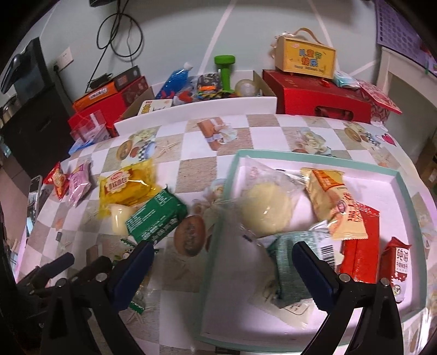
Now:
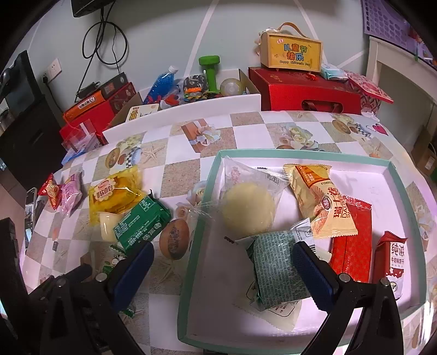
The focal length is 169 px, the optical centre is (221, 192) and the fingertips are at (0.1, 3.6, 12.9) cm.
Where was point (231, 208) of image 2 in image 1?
[252, 206]
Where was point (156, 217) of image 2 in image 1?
[173, 212]
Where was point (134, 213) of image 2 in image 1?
[149, 207]
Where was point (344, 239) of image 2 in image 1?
[355, 242]
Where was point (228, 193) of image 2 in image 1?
[249, 191]
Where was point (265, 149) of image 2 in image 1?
[283, 152]
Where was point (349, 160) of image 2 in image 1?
[360, 168]
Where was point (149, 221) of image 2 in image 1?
[166, 216]
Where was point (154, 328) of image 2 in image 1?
[164, 325]
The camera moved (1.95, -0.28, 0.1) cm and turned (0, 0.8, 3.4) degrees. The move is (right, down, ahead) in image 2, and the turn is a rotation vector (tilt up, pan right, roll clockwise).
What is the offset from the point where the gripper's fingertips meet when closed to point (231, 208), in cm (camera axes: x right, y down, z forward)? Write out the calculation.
In image 1: (252, 206)
Lens distortion: small
With the camera's turn undone = (252, 206) rotated by (0, -0.8, -3.4) degrees = (250, 204)
Parallax in x = 250 − 231 = 19 px
Pixels from centre = 250 − 221 = 29 px
Depth = (focal length × move right − pixels from centre × move ahead) / parallax = (169 × 1.95 − 29 × 0.1) / 19 = (329.55 − 2.9) / 19 = 326.65 / 19 = 17.2 cm
Right of the camera = (x − centre x) × depth / focal length = (231 − 221) × 17.2 / 169 = 1.0 cm
Down from the camera = (y − centre y) × depth / focal length = (208 − 192) × 17.2 / 169 = 1.6 cm
From the fingertips = (right, down, depth) − fingertips = (1.0, 1.6, 17.2) − (0.1, 3.6, 12.9) = (0.9, -2.0, 4.3) cm
Between the fingers? no
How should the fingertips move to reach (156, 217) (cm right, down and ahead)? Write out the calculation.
In image 1: (173, 212)
Lens distortion: too large to triangulate
Depth by eye ≈ 18.6 cm
Right of the camera ≈ -7.6 cm
Down from the camera ≈ 2.9 cm
From the fingertips = (right, down, depth) − fingertips = (-7.6, 2.9, 18.6) − (0.1, 3.6, 12.9) = (-7.7, -0.7, 5.7) cm
Between the fingers? no
